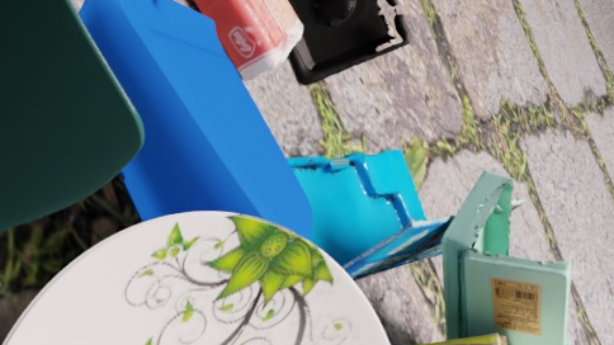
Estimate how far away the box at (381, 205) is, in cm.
81.6
